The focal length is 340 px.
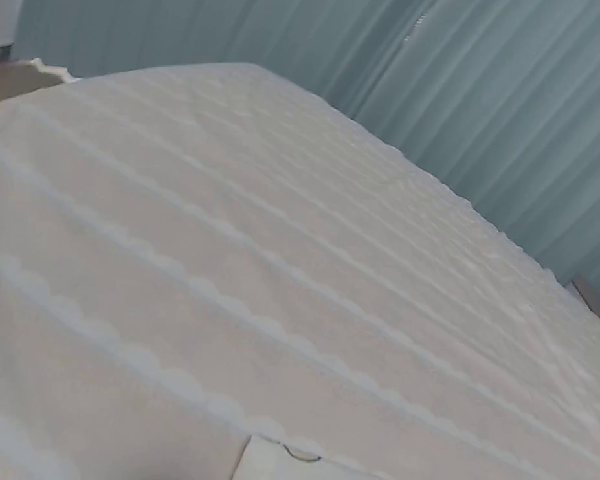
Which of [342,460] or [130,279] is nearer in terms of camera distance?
[342,460]

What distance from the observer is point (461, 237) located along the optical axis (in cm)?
67.2

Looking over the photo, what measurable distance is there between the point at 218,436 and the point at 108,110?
0.417 meters

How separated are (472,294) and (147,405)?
470 millimetres

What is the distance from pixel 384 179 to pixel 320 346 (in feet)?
1.702

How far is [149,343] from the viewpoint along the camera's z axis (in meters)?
0.195

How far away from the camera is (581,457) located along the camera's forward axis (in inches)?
10.79

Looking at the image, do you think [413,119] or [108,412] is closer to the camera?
[108,412]

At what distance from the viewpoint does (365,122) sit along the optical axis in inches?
48.28

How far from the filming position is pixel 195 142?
0.433 m

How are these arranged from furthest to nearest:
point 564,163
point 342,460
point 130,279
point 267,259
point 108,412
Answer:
point 564,163 > point 267,259 > point 130,279 > point 342,460 > point 108,412

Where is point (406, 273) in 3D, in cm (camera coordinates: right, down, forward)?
(13.6, 4.0, 41.8)

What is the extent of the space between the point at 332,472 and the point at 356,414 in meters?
0.053

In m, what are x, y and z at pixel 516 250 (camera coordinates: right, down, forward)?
(0.675, 0.002, 0.931)

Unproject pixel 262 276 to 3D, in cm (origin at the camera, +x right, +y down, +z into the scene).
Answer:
(-3.2, 3.0, 28.9)

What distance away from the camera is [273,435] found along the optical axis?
0.577 feet

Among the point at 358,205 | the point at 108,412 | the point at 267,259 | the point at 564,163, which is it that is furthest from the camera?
the point at 564,163

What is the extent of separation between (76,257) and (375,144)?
0.830 meters

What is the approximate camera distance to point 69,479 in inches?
4.57

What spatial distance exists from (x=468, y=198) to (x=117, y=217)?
49.96 inches

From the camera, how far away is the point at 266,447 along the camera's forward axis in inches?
6.55

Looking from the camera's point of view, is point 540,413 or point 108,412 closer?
point 108,412

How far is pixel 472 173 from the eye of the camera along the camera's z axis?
3.931ft
